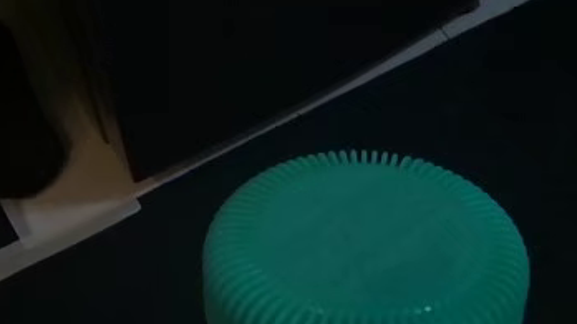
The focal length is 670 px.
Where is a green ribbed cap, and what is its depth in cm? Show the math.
Pixel: (362, 303)
Opposite edges: (206, 309), (523, 309)
Size in the image = 523 - 206 = 317 px
Real size: about 3.2 cm
Distance from the camera = focal length * real size / size in the image = 670 * 3.2 / 317 = 6.8 cm
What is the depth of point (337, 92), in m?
0.63
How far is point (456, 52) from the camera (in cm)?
65.7
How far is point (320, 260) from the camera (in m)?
0.07
